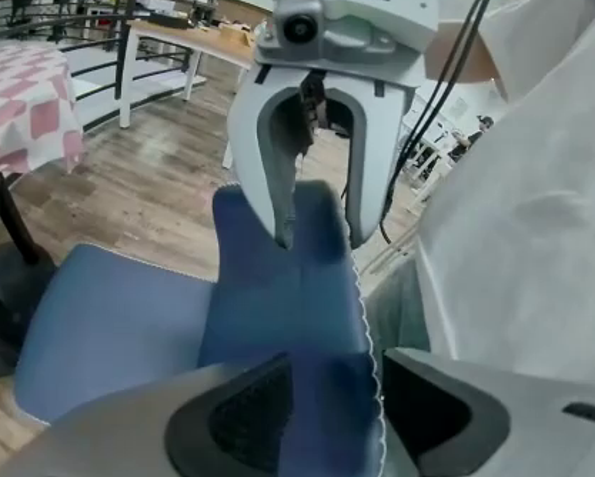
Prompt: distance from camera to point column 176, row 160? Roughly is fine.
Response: About 54 inches.

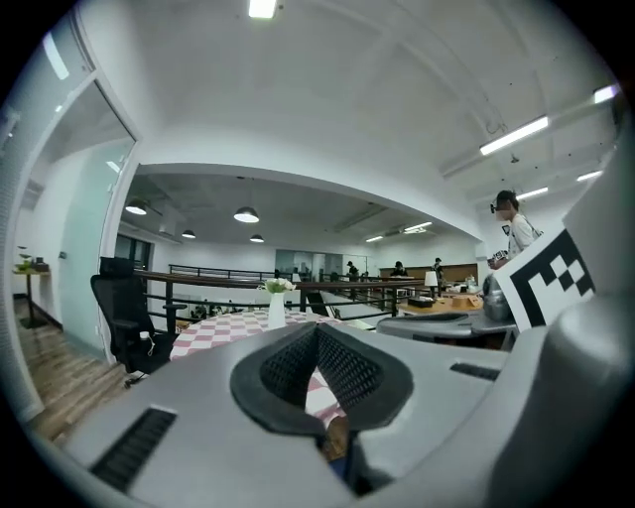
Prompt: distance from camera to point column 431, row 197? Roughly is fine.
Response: About 95 inches.

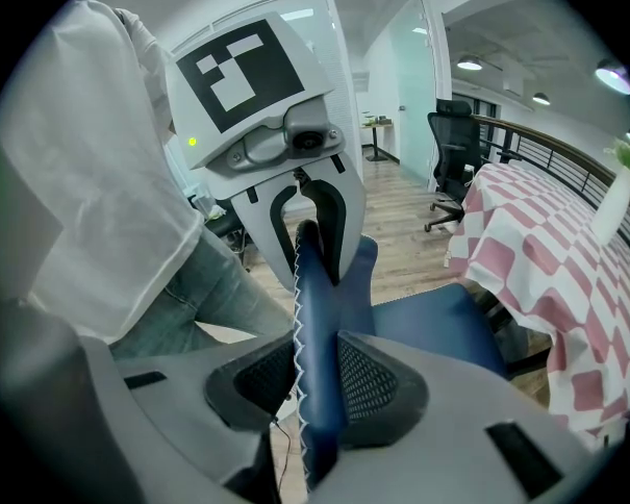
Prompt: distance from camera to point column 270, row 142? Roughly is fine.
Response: About 3 inches.

